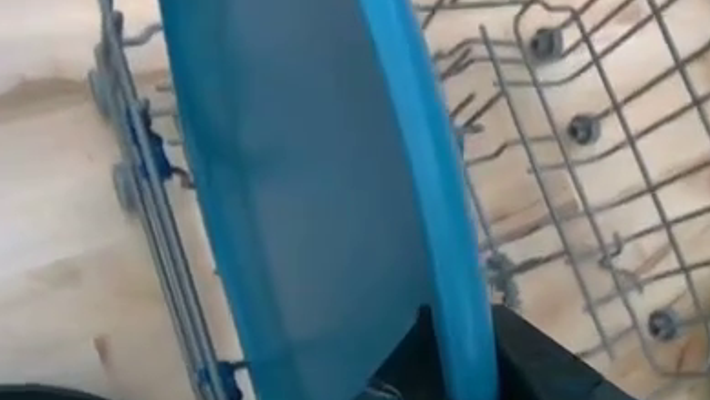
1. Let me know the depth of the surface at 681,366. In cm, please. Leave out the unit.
45.6
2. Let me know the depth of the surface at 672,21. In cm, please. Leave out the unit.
56.6
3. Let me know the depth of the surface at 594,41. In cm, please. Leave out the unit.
51.7
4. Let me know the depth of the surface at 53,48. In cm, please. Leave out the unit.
35.0
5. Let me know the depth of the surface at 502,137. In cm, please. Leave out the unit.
44.8
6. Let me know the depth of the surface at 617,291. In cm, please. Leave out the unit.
45.1
